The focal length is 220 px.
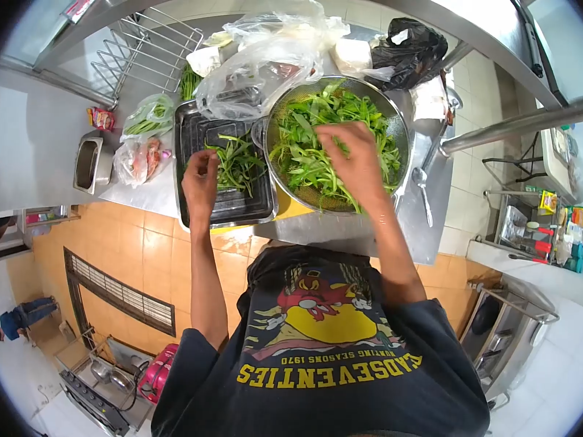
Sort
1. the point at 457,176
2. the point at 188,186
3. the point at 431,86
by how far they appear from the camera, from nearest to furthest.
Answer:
the point at 188,186 → the point at 431,86 → the point at 457,176

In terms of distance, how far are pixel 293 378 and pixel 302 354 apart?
0.127 ft

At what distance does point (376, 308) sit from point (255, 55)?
0.533 metres

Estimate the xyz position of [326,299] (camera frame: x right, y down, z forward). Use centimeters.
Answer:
(5.8, 13.5, 35.3)

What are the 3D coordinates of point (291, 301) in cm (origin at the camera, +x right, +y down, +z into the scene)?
(0.0, 13.5, 35.0)

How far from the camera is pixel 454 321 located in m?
1.418

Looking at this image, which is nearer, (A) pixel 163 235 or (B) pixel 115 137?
(B) pixel 115 137

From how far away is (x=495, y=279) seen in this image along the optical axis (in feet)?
4.336

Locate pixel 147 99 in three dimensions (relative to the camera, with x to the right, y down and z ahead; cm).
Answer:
(-42.6, -34.4, 48.6)

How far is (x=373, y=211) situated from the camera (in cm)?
30.8

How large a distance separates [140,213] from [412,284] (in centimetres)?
182.2

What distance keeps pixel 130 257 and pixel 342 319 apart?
1913mm

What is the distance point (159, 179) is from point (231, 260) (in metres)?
0.963

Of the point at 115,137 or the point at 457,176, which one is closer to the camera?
the point at 115,137

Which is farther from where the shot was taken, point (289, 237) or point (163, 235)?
point (163, 235)

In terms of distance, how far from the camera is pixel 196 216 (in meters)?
0.371

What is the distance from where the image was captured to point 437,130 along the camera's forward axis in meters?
0.513

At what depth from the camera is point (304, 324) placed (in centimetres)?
29.0

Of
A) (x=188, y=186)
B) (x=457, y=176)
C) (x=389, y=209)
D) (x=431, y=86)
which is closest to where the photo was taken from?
(x=389, y=209)

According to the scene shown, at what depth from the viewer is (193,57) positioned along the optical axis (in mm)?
461

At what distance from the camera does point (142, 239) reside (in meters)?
1.485

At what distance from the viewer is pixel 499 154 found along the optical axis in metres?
1.304

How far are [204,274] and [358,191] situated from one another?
297mm
